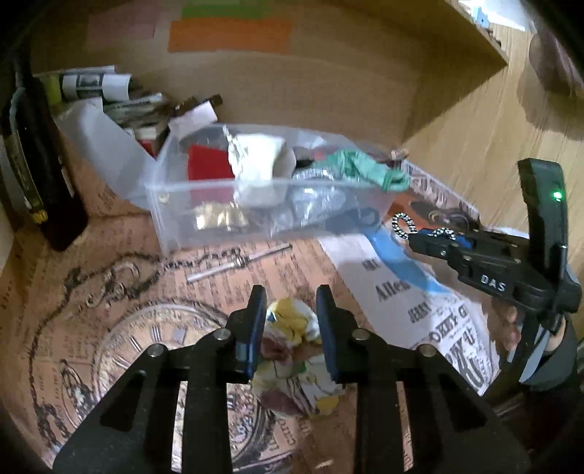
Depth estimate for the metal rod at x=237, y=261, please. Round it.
The depth is 8 inches.
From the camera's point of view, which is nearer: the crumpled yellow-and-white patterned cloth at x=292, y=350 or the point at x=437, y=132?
That's the crumpled yellow-and-white patterned cloth at x=292, y=350.
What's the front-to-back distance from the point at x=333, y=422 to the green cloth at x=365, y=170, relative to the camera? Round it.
I'd say 5 inches.
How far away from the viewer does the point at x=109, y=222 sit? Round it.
8 inches.
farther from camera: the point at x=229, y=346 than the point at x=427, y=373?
Yes
